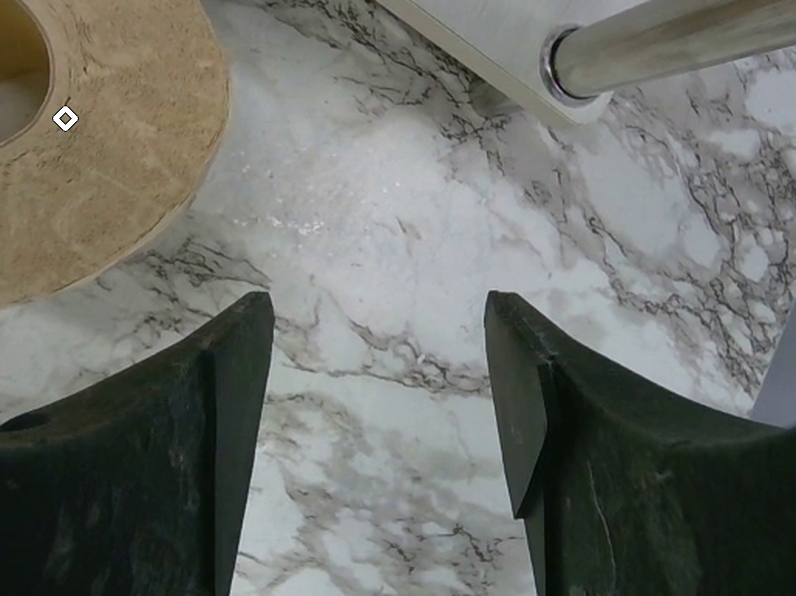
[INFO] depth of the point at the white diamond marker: 136mm.
